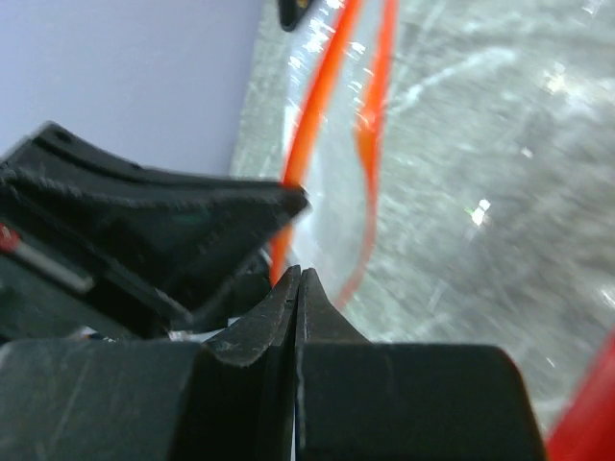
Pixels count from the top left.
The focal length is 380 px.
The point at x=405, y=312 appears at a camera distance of 345 mm.
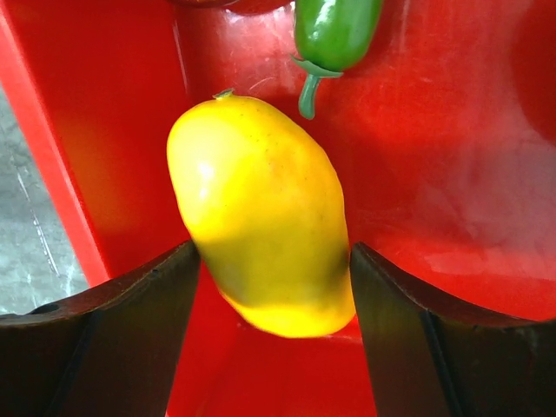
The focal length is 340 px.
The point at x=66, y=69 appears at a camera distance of 105 mm.
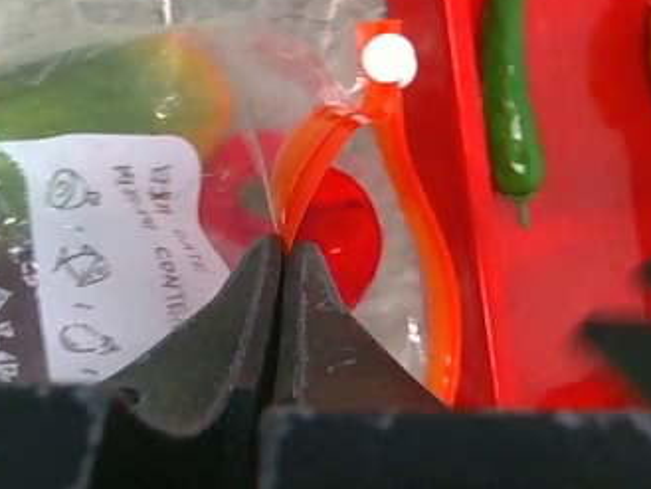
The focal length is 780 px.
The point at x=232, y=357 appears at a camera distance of 91 mm.
